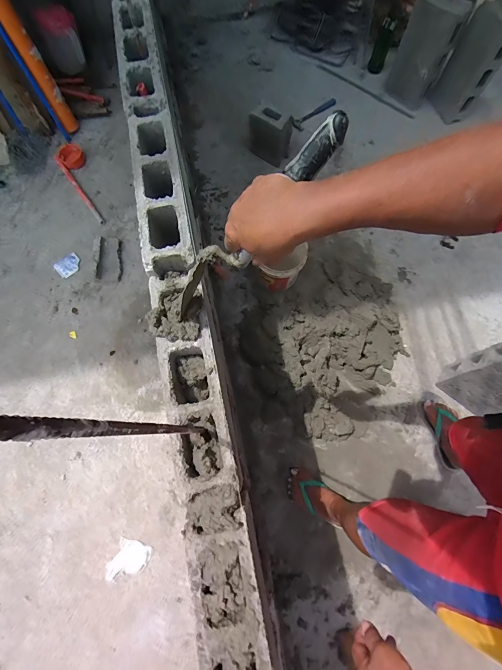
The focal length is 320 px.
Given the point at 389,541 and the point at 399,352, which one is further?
the point at 399,352

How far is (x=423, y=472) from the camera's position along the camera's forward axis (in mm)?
1145

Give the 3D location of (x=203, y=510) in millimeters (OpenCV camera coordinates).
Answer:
(-71, 262, 485)

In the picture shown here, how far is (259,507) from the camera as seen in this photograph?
1.118m

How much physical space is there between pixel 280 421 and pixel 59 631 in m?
0.954

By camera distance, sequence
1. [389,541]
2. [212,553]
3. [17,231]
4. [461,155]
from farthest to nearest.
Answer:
[17,231] → [389,541] → [212,553] → [461,155]

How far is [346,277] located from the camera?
4.270 feet

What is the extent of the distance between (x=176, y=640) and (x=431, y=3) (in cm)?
251.6

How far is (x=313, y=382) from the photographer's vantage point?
1172mm

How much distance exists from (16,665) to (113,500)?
1.663 feet

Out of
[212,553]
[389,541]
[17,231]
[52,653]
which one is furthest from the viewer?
[17,231]

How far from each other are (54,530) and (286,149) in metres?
1.826

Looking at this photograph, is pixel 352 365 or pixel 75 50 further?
pixel 75 50

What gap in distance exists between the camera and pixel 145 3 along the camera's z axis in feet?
2.782

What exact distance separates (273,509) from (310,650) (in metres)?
0.403

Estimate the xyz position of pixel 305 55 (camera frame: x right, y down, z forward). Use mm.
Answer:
(328, -1684, 1951)

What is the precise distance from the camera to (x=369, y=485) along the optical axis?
3.715 ft

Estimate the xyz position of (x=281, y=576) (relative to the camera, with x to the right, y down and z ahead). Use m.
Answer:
(0.096, 0.753, 1.011)

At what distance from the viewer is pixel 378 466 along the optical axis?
1.154 meters

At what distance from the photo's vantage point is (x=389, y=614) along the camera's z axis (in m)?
1.033

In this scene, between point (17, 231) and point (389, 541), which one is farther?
point (17, 231)

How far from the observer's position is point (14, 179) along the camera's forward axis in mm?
1552

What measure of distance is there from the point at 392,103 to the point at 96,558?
243.4 cm
